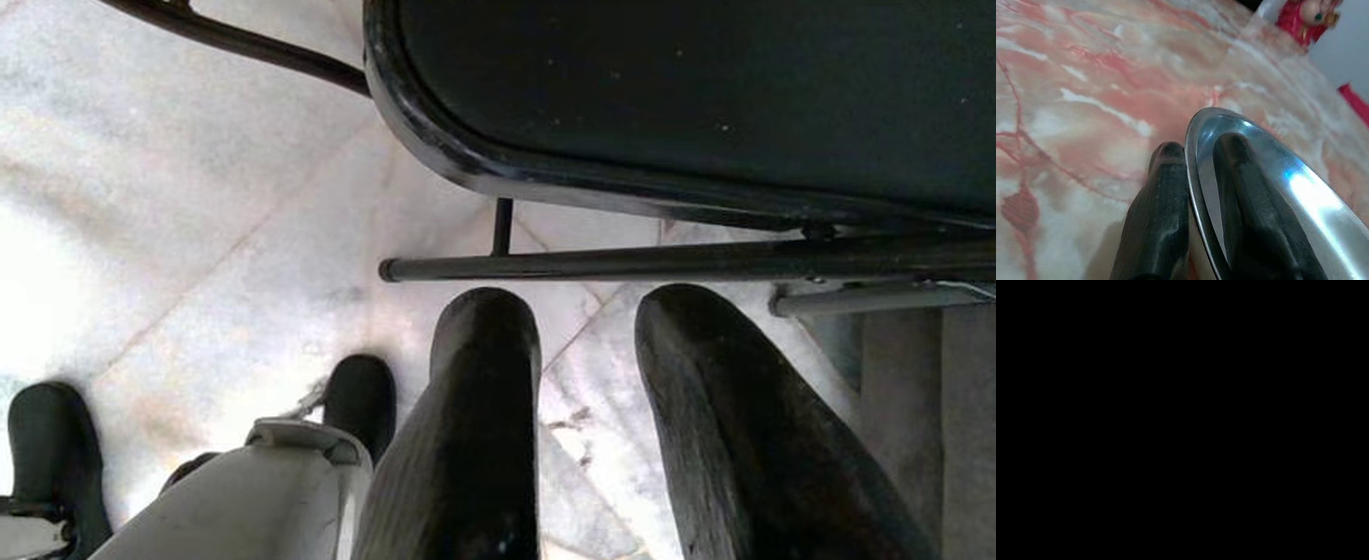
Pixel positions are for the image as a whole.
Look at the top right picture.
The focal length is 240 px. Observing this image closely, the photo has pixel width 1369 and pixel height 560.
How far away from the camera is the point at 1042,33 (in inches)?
8.03

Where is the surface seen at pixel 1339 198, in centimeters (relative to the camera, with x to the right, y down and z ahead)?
(13.1, 4.9, 20.0)

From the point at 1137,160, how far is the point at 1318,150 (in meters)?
0.259

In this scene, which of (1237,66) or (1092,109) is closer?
(1092,109)

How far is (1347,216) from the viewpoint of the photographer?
19.2cm

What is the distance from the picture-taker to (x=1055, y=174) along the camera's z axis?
5.14 inches

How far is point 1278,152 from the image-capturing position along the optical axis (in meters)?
0.207

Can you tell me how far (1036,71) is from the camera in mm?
173

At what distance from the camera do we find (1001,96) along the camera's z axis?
0.482ft

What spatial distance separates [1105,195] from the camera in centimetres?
13.6

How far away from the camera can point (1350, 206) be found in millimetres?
259

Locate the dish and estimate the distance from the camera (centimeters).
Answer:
[1310, 198], 20.1 centimeters

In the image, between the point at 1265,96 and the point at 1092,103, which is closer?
the point at 1092,103

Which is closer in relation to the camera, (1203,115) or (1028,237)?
(1028,237)

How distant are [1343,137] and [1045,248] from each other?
0.442m

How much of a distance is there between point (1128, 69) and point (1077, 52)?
0.046 metres

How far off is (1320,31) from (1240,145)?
1.533 meters

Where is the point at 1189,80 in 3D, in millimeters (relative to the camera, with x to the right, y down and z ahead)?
(5, -67, 267)
